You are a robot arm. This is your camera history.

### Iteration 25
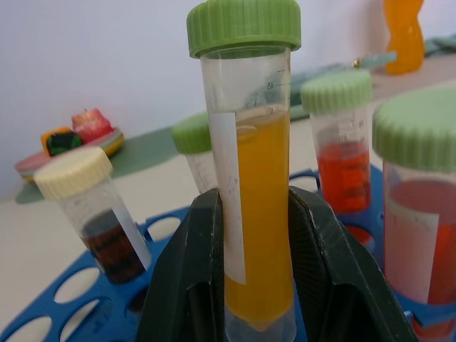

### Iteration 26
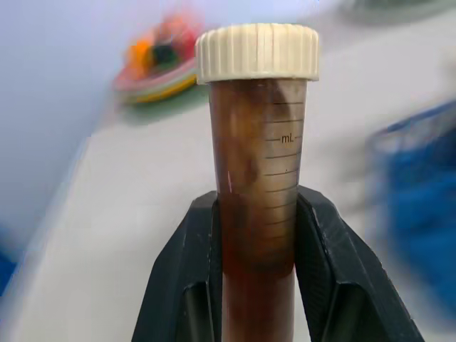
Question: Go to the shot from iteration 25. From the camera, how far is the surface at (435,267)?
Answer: Approx. 3.9 inches.

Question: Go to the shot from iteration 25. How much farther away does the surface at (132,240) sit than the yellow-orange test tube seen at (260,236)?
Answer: Approx. 2.8 inches.

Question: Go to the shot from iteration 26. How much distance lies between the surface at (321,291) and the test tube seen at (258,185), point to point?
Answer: Approx. 1.1 inches.

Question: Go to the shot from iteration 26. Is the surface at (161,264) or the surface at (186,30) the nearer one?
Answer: The surface at (161,264).

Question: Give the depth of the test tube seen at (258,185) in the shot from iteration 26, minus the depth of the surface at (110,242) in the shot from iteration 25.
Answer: -3.2 inches.

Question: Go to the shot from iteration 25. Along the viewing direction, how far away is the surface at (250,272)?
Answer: Approx. 3.7 inches.

